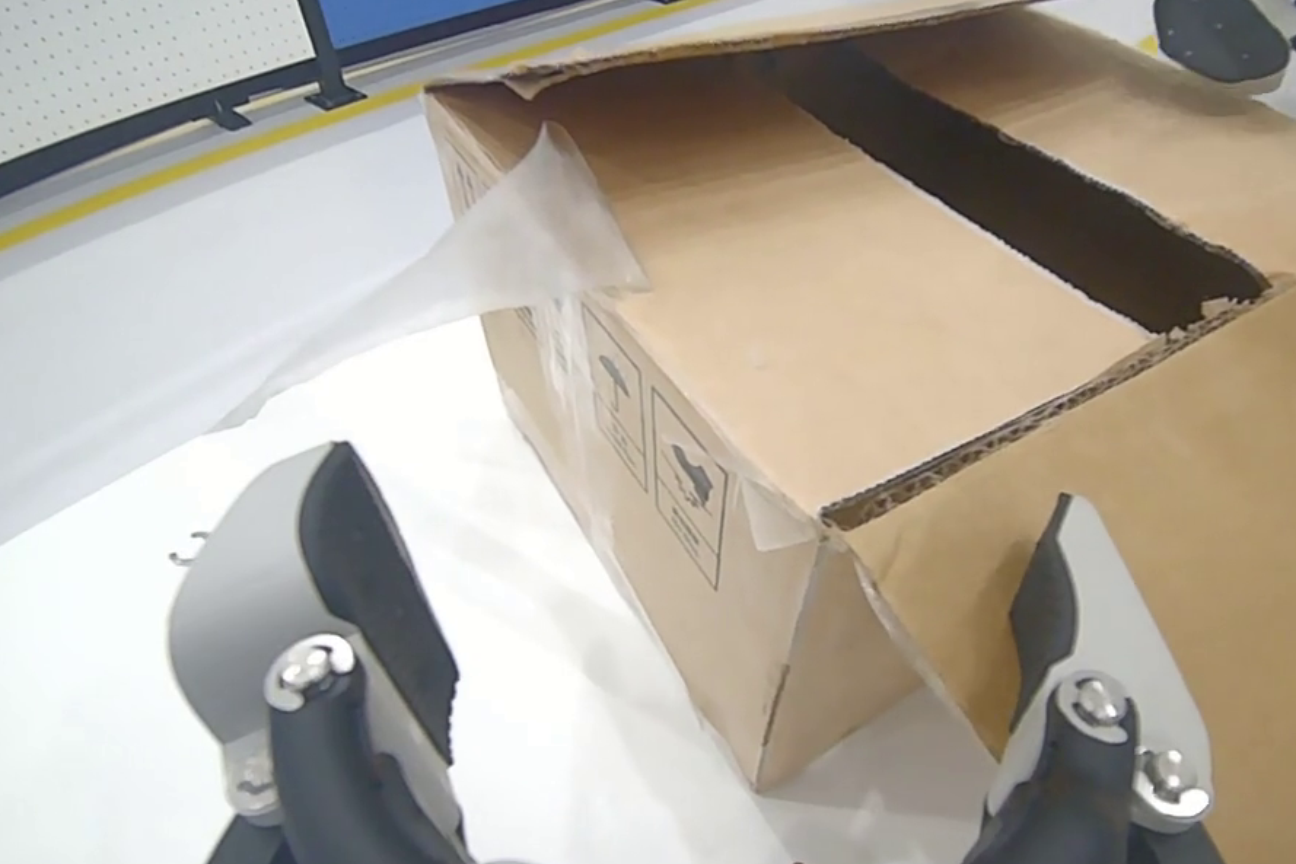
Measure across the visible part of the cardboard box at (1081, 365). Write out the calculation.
Real size ≈ 31.2 cm
Opposite edges: (761, 784), (1274, 114)
Size in the image = sqrt((1274 - 761)^2 + (784 - 114)^2) = 844 px
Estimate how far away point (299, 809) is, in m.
0.067
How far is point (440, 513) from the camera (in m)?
0.327
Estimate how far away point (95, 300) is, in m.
1.395
